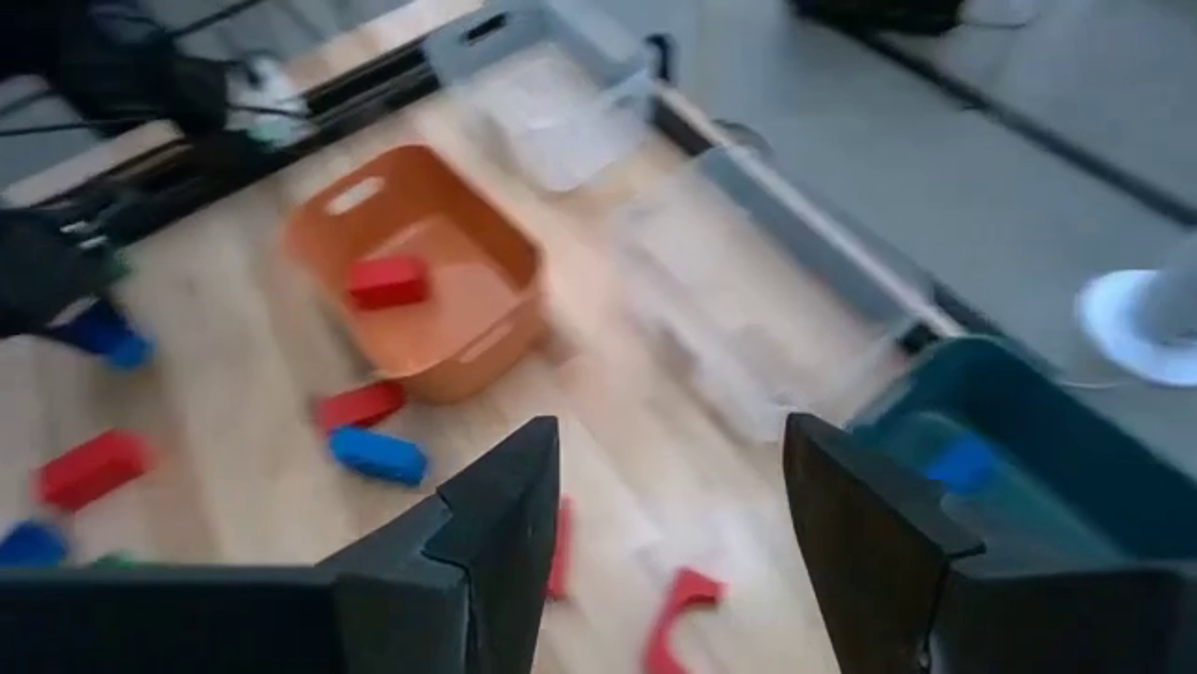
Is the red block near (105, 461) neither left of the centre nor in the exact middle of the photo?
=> No.
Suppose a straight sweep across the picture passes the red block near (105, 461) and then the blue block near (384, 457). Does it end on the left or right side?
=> Right.
